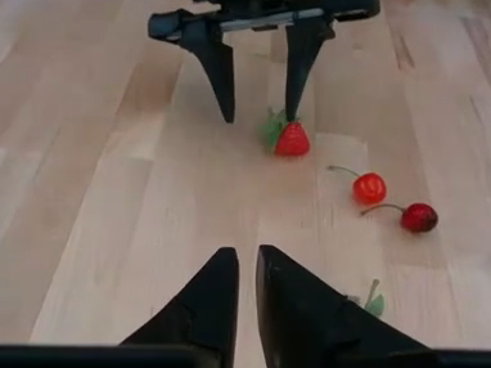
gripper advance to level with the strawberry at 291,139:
25.3 centimeters
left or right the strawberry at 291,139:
Right
